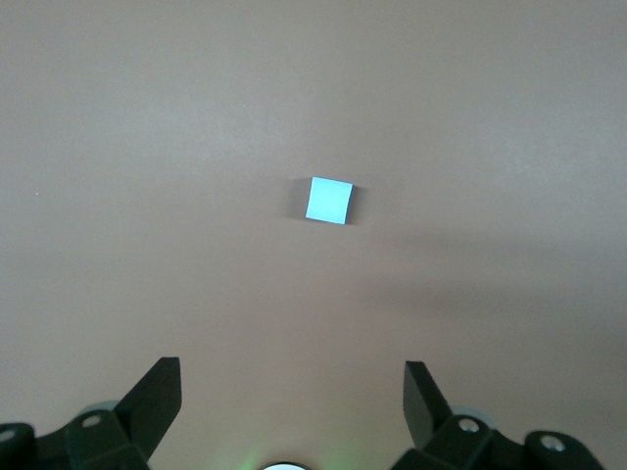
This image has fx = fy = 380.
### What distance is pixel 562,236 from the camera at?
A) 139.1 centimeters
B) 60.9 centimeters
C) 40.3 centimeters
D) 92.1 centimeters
B) 60.9 centimeters

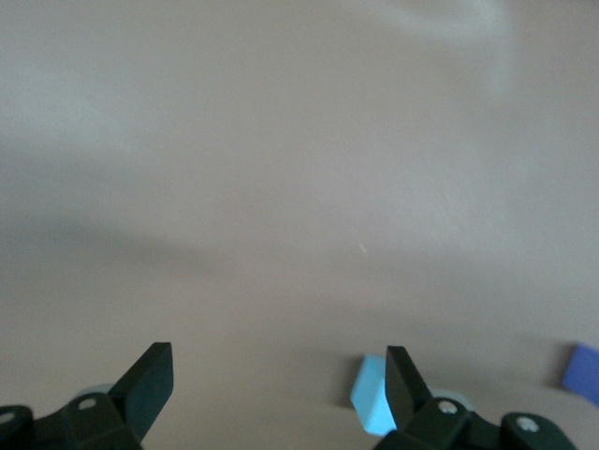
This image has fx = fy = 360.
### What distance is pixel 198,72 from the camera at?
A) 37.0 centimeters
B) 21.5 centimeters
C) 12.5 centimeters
A) 37.0 centimeters

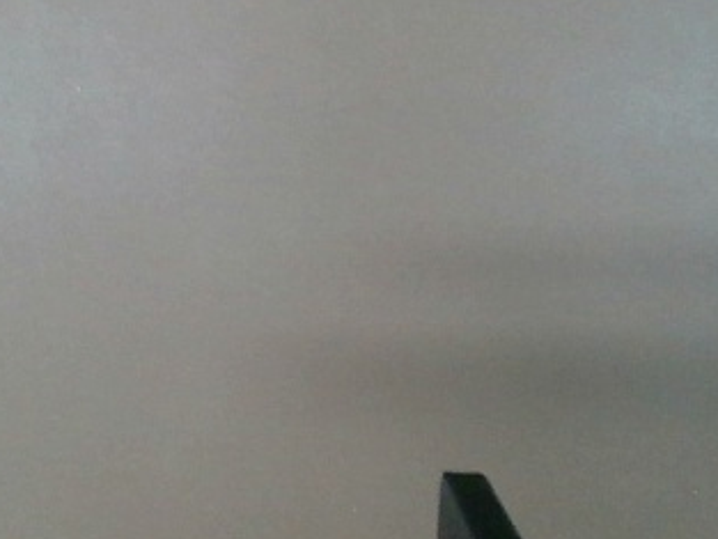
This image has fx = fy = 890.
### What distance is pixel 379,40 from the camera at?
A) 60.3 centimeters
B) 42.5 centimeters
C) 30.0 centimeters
A) 60.3 centimeters

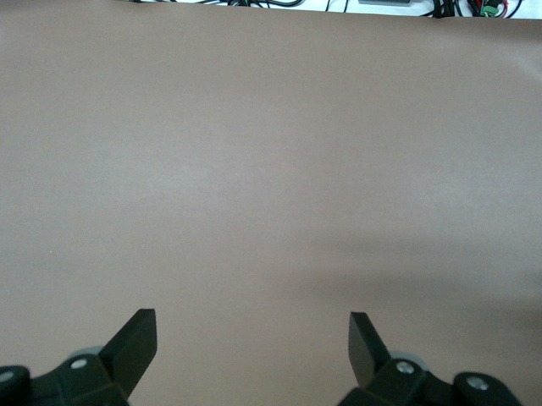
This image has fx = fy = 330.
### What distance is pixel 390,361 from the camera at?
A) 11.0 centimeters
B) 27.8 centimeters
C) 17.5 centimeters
A) 11.0 centimeters

